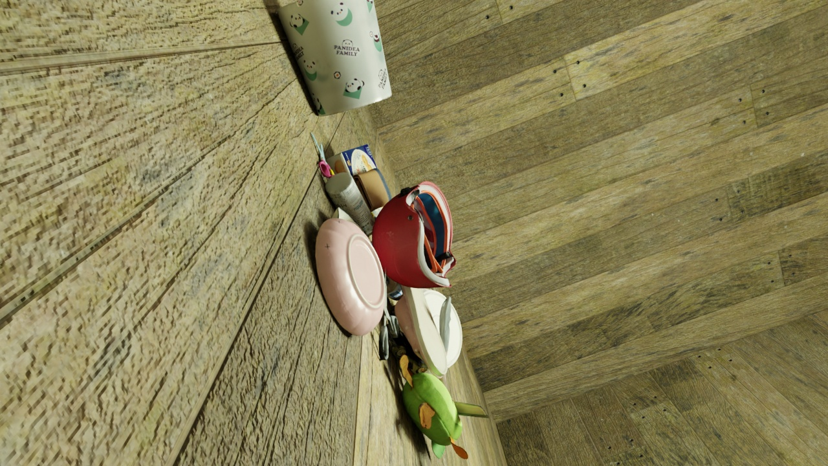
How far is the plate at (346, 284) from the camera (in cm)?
93.9
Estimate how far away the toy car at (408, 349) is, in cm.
123.7
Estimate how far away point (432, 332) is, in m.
1.362
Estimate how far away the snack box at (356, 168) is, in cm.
136.0
